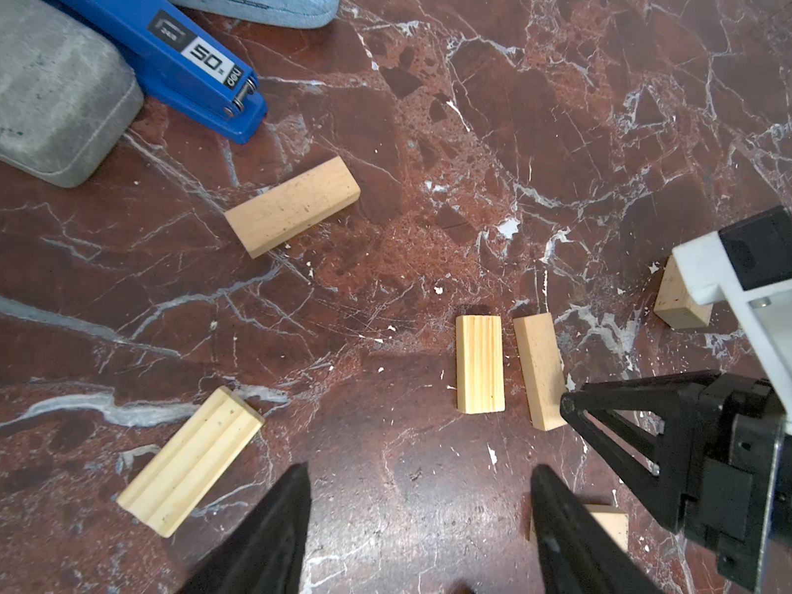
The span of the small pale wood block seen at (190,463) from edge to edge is 29 millimetres.
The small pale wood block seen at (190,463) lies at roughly 164 millimetres from the camera.
